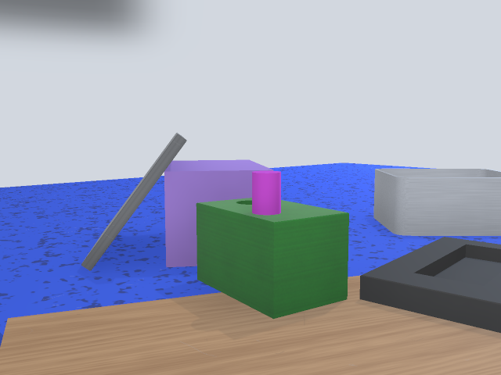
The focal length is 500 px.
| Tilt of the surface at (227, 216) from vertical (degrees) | 0 |
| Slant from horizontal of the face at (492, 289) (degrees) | 0 |
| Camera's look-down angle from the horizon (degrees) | 7 |
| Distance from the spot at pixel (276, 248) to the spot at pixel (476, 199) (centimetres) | 25 |
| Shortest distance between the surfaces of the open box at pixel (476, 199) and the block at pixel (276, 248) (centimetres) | 15 |
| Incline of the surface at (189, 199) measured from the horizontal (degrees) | 90 |
